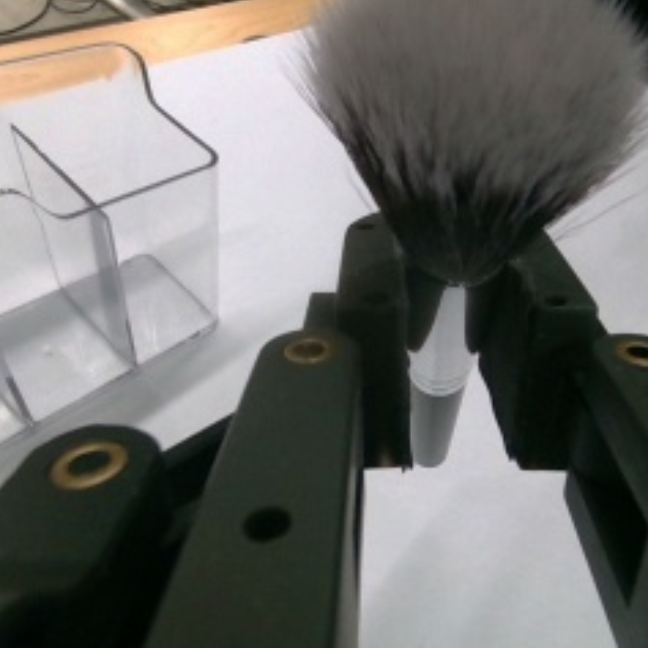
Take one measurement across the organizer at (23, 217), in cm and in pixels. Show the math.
Real size ≈ 12.6 cm
Edge pixels: (23, 61), (23, 430)
Apparent size = 430 − 61 = 369 px
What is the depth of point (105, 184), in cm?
23.8
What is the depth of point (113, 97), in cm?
21.8
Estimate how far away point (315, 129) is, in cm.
38.6
